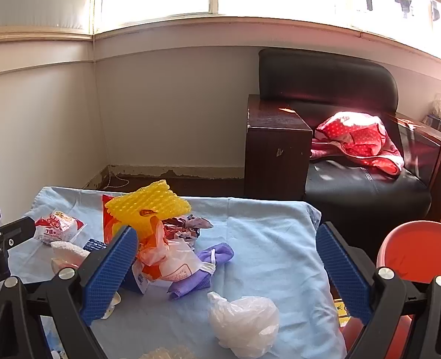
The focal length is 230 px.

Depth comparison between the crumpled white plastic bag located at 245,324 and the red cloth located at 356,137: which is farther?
The red cloth
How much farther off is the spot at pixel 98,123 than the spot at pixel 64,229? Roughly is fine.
105 centimetres
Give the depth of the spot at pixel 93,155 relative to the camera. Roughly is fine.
132 centimetres
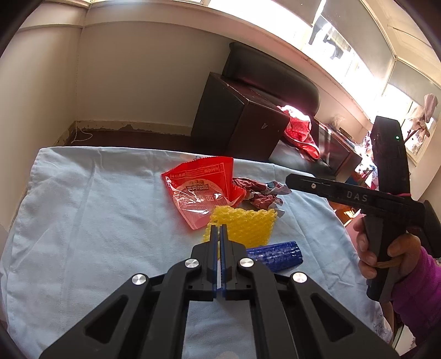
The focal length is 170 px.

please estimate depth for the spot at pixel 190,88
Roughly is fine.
101 centimetres
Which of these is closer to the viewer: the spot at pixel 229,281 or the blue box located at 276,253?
The spot at pixel 229,281
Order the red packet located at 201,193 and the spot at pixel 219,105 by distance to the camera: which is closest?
The red packet located at 201,193
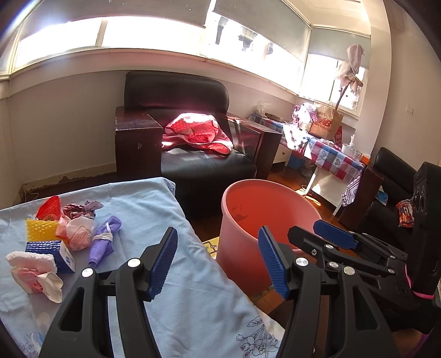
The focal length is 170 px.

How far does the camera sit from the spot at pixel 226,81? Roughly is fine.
132 centimetres
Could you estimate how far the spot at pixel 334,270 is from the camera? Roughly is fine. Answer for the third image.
7 centimetres
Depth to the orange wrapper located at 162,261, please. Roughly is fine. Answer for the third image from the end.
21 centimetres
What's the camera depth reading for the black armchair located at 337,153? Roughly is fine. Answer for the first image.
82 centimetres
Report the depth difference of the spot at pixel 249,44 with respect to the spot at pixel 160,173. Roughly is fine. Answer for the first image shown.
-45 centimetres
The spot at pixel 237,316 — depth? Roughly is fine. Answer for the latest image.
16 centimetres
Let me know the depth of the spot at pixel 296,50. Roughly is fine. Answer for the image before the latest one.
84 centimetres
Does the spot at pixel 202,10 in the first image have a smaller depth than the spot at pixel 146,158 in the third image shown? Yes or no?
No
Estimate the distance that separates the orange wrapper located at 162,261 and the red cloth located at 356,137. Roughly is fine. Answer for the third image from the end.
89 centimetres
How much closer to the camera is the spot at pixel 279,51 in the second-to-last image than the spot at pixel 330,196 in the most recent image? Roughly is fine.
45 centimetres
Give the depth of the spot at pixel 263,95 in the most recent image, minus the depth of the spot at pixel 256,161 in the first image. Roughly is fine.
107 centimetres
